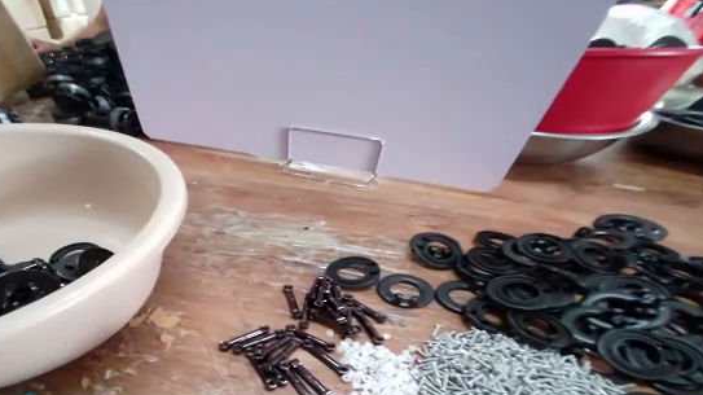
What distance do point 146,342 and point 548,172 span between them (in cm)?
67.9

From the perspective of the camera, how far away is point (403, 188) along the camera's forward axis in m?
0.652

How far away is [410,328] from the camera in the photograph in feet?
1.271

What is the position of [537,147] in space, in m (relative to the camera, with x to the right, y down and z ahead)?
(0.259, -0.083, 0.713)

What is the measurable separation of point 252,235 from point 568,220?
427 mm

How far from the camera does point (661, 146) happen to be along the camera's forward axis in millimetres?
886

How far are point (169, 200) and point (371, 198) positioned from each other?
1.127 feet

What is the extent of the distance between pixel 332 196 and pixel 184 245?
0.237 meters

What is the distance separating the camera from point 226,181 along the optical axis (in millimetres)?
620

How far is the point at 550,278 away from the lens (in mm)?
459

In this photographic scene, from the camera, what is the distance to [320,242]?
497 millimetres

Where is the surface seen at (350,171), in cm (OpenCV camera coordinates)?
(-0.8, -5.0, 69.4)

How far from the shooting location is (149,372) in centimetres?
28.8

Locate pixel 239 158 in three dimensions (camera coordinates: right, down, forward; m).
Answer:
(-0.193, -0.087, 0.703)

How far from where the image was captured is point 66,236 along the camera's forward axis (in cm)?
41.4

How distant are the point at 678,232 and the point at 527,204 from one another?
18.6cm

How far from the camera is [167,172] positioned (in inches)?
13.52
